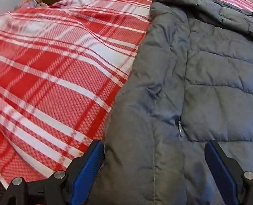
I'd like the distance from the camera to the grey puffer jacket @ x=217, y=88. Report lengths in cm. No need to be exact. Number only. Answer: 17
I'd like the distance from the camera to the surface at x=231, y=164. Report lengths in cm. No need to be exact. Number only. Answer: 7
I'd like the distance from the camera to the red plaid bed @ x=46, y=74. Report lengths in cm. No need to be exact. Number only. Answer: 17
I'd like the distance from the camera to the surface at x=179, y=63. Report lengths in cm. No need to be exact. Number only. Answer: 19
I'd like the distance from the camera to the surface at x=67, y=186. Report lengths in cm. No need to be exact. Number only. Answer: 7
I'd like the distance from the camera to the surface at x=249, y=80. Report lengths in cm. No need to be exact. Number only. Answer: 18
